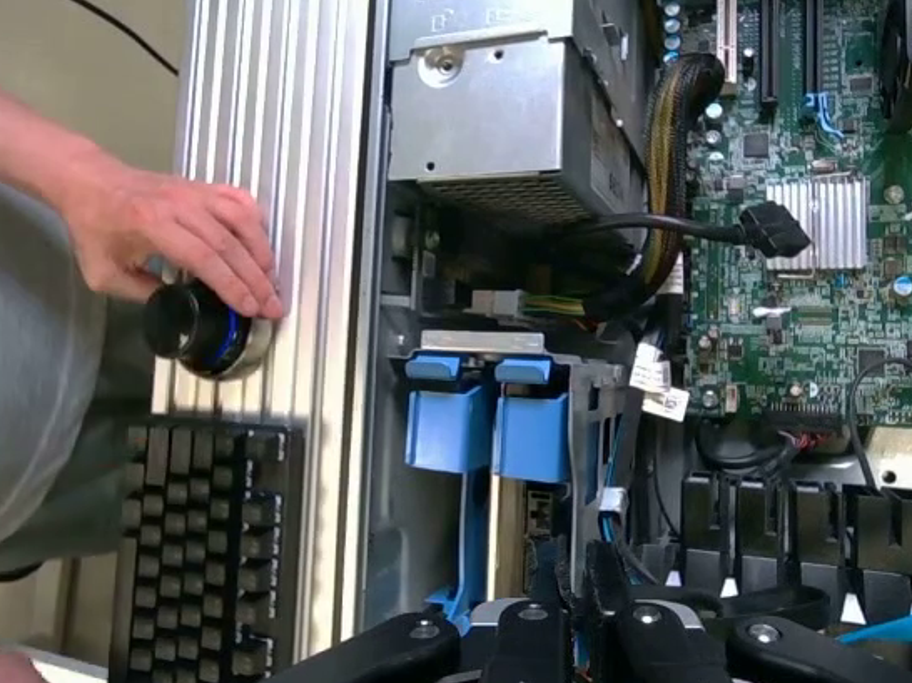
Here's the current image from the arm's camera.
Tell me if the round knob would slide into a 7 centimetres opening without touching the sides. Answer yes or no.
yes

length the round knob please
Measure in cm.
roughly 7.6 centimetres

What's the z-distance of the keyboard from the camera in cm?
roughly 40.5 centimetres

